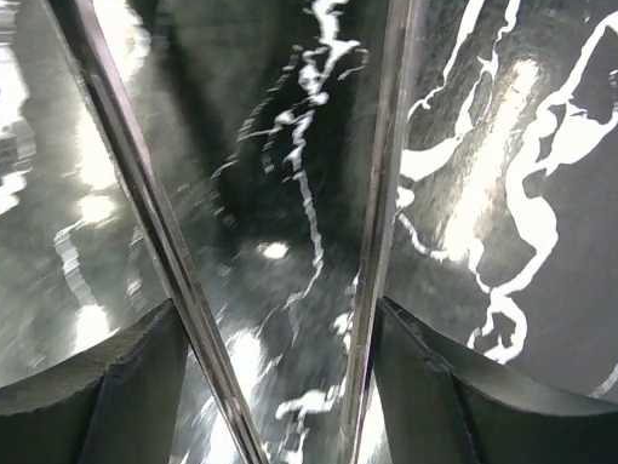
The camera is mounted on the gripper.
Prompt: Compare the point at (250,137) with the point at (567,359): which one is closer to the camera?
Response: point at (250,137)

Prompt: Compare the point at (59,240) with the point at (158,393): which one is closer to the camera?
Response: point at (158,393)

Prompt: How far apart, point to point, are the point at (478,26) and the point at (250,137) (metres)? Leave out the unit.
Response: 0.07

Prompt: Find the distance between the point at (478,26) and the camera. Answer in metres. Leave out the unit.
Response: 0.13

